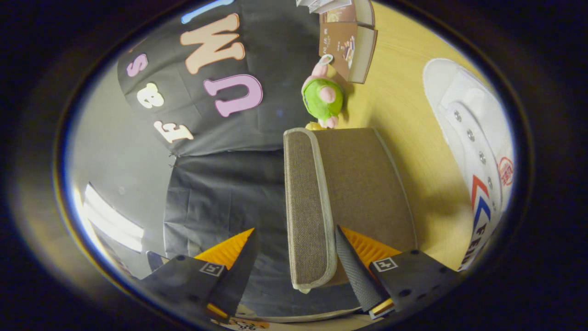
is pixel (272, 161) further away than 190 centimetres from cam no
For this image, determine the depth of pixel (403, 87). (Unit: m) about 0.143 metres
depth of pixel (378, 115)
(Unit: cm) about 23.6 centimetres
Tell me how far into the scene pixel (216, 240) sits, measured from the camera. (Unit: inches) about 29.2 inches
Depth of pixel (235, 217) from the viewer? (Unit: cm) about 81.6 centimetres
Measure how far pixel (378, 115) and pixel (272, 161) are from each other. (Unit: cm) about 84.6 centimetres
